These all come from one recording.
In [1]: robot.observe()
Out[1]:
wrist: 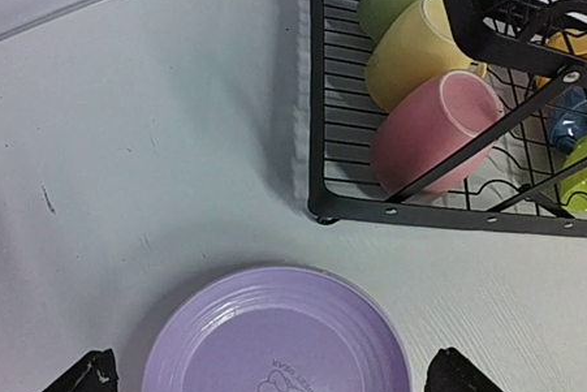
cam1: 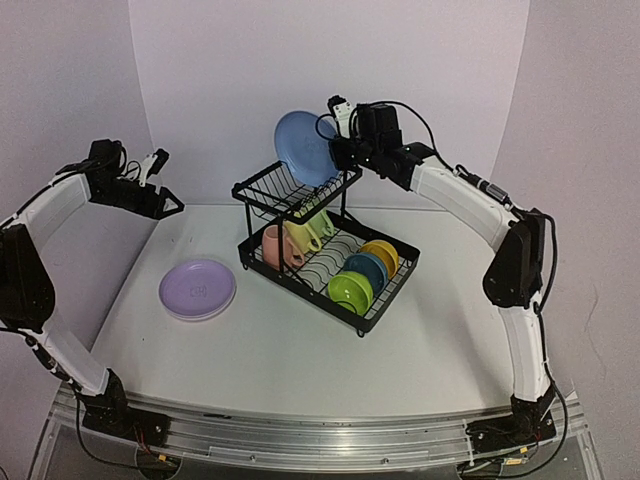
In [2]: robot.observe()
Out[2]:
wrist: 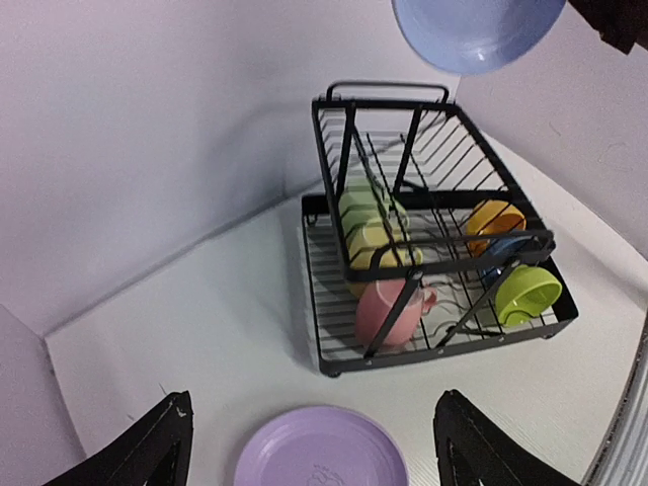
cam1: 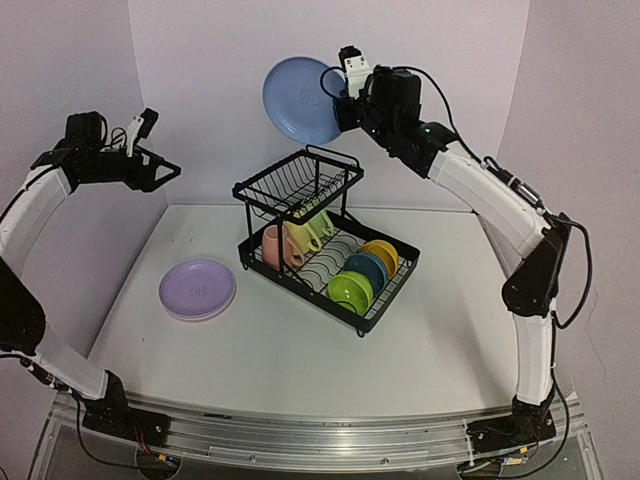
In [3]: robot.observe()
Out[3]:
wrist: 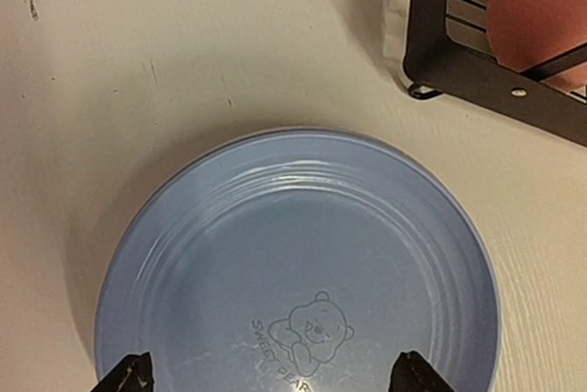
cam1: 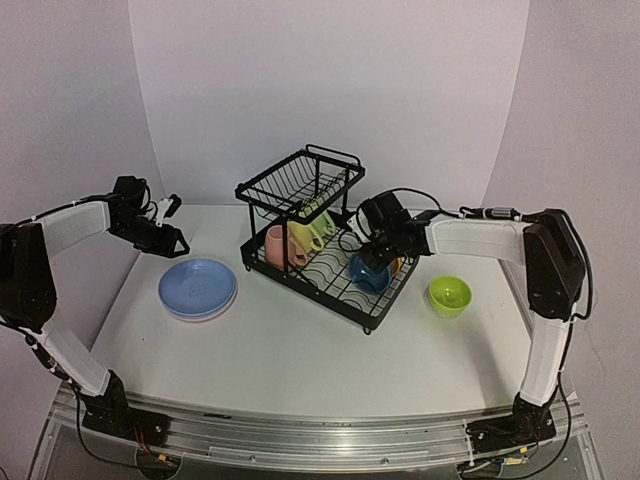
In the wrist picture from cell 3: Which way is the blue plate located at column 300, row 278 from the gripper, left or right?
right

